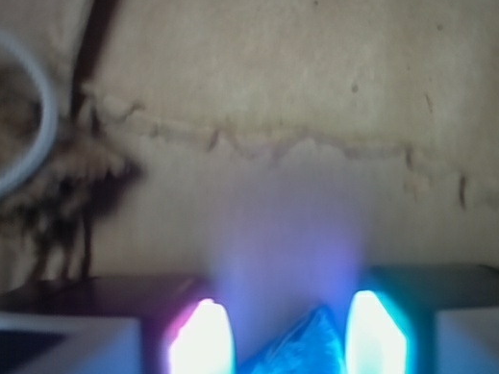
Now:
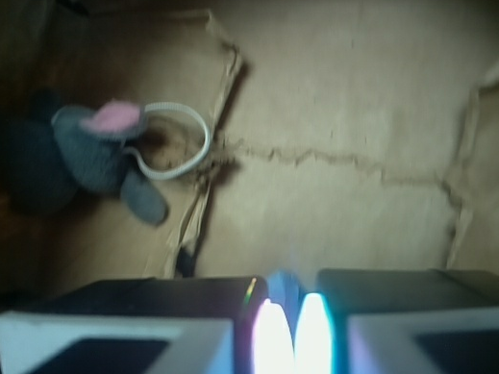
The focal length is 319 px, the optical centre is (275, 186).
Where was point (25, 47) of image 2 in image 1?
out of view
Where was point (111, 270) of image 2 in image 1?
out of view
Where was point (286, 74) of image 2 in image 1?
out of view
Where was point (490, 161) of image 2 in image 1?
out of view
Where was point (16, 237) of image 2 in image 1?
out of view
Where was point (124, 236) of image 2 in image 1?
out of view
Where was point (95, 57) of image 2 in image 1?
out of view
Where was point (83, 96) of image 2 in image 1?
out of view
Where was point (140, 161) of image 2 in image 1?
out of view
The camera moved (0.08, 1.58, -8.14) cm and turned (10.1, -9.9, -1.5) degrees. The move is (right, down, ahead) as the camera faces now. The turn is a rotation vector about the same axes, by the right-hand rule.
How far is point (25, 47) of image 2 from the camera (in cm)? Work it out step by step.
Match in image 1: out of view, so can't triangulate
Depth ≈ 14.0 cm
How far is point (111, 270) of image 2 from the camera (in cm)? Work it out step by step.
Match in image 1: out of view, so can't triangulate
Depth ≈ 14.6 cm
